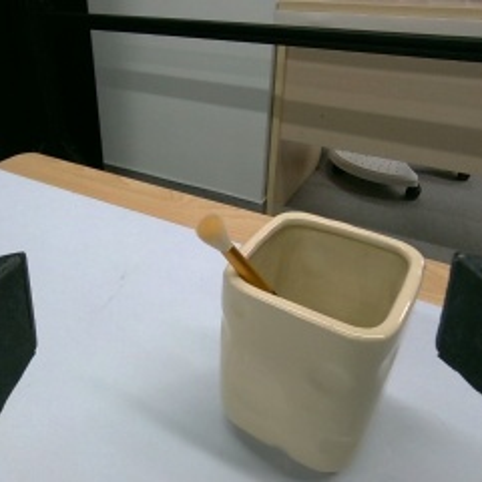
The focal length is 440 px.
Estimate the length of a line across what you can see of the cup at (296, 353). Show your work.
True span ≈ 12.5 cm
Endpoints: (265, 443), (341, 223)
Span in pixels = √((341 − 265)² + (443 − 223)²) = 233 px
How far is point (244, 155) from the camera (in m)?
1.552
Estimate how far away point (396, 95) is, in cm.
122.3
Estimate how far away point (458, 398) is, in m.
0.268
